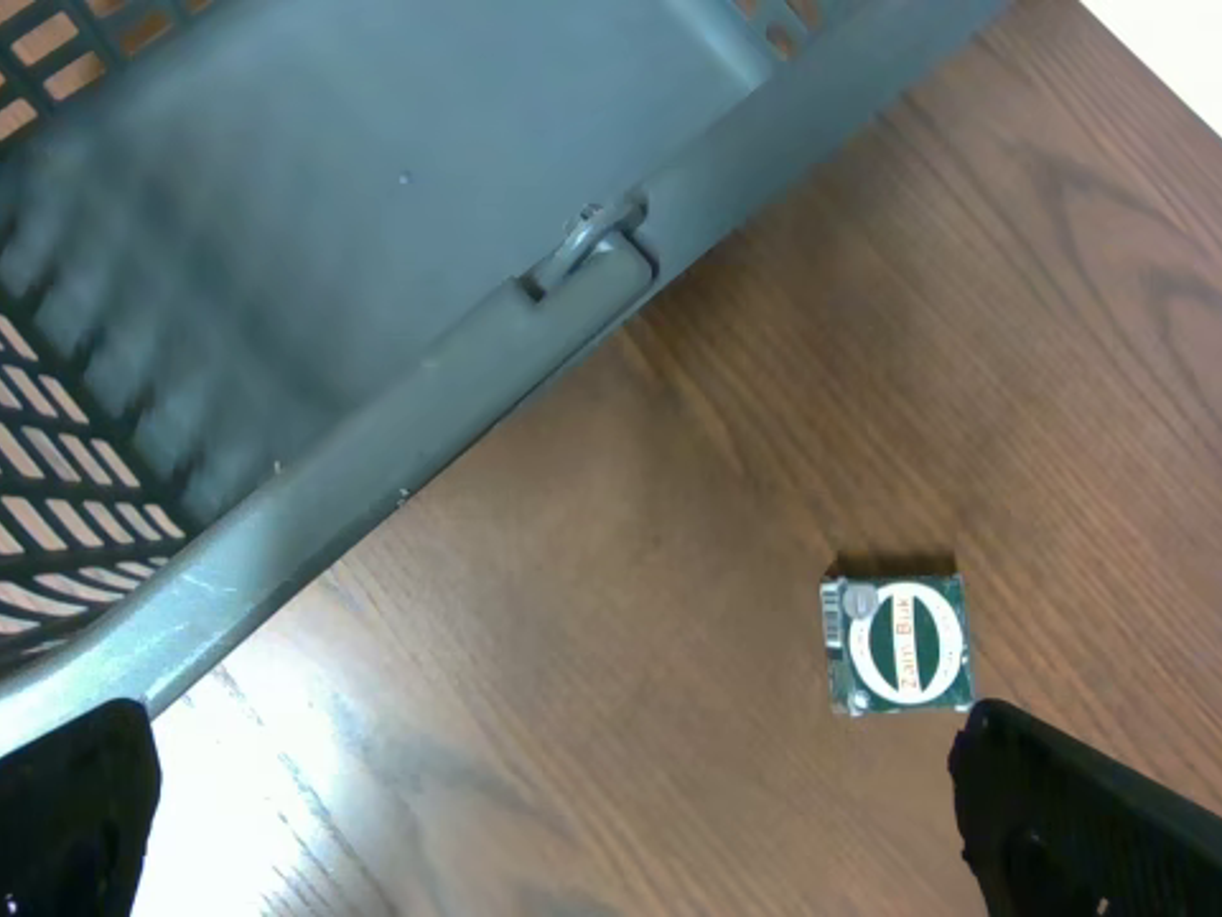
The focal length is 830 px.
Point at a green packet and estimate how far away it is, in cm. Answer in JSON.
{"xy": [894, 620], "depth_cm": 38.5}
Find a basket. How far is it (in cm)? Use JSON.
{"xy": [176, 250], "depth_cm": 39.5}
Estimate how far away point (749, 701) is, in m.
0.397
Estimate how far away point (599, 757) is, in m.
0.387
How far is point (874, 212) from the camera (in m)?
0.444
